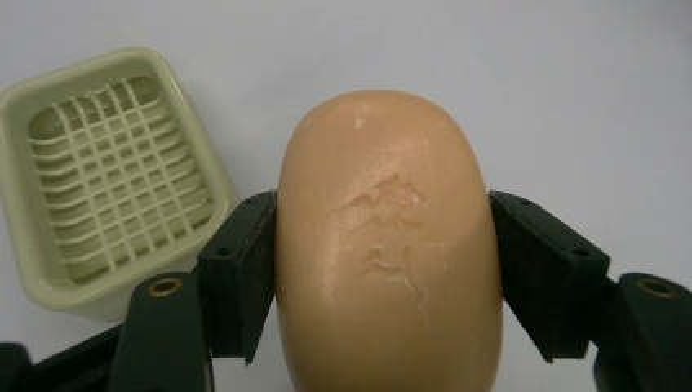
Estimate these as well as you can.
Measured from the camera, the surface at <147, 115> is 18.6 cm away.
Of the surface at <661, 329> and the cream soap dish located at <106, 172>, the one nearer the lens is the surface at <661, 329>.
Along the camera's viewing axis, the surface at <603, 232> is 19.1 cm out.
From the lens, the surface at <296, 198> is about 8.5 cm away.
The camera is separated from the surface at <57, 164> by 17.2 cm.
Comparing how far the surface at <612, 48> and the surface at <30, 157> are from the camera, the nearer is the surface at <30, 157>.
